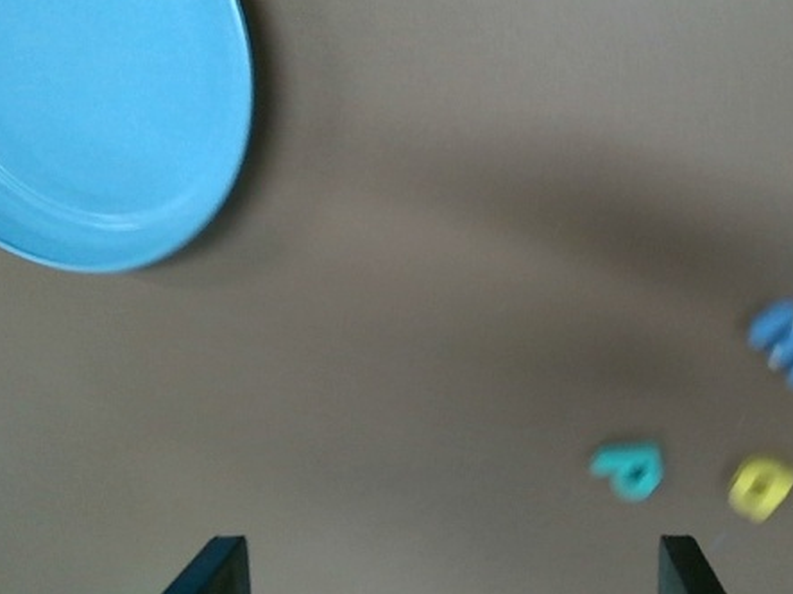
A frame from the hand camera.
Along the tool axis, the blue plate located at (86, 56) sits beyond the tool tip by 17.0 centimeters.
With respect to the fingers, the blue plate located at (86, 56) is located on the left.
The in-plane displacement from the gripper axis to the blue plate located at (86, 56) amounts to 18.2 centimeters to the left and 15.6 centimeters up.
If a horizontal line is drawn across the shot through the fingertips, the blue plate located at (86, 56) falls above it.
